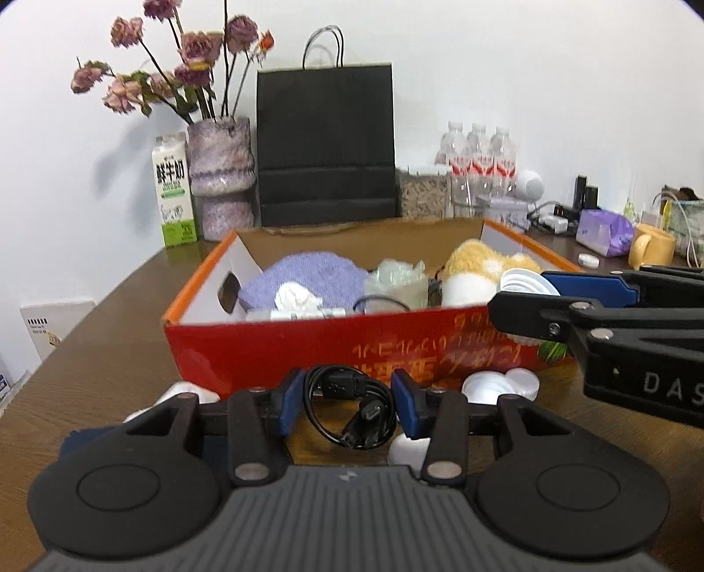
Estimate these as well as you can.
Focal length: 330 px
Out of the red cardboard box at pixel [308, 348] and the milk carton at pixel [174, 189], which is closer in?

the red cardboard box

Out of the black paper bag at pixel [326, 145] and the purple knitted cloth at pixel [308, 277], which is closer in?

the purple knitted cloth

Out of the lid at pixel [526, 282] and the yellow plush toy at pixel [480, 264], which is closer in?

the lid

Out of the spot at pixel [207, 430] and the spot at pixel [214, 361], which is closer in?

the spot at pixel [207, 430]

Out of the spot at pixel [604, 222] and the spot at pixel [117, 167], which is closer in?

the spot at pixel [604, 222]

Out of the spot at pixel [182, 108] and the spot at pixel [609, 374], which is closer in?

the spot at pixel [609, 374]

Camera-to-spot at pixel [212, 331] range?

0.18 m

